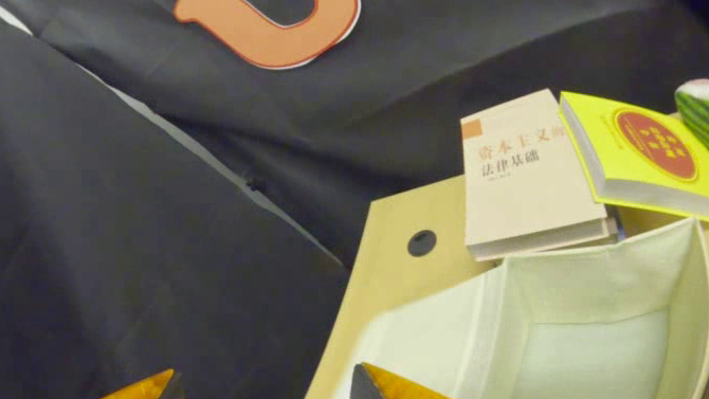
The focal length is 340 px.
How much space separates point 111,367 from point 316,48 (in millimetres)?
927

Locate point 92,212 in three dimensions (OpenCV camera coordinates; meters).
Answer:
(-0.580, 0.020, 0.602)

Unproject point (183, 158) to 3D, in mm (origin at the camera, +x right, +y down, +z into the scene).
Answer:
(-408, -124, 753)

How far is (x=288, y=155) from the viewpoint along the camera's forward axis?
78.5 cm

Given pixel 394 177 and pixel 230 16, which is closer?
pixel 230 16

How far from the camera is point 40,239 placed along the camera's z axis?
521mm

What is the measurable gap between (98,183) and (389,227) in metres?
0.659

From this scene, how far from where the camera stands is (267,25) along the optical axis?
0.560 meters

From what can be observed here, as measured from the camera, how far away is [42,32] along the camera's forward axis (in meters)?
0.561

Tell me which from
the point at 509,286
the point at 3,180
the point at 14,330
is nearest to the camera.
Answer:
the point at 509,286

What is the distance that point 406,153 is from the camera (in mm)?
705

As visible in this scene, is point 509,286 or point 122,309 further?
point 122,309

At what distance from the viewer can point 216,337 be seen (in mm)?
680

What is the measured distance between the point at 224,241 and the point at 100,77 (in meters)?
0.643

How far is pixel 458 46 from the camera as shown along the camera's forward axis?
514 mm

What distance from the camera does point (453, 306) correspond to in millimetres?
451

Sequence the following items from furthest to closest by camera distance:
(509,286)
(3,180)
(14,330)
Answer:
(3,180) > (14,330) > (509,286)

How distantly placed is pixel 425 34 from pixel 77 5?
2.821 ft

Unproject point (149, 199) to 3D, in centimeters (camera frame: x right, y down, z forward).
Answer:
(-46.6, -0.8, 68.5)

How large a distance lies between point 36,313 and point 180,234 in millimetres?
429

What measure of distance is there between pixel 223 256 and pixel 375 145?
0.450 meters

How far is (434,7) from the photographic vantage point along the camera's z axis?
1.553ft

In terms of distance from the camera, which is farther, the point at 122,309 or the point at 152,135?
the point at 152,135
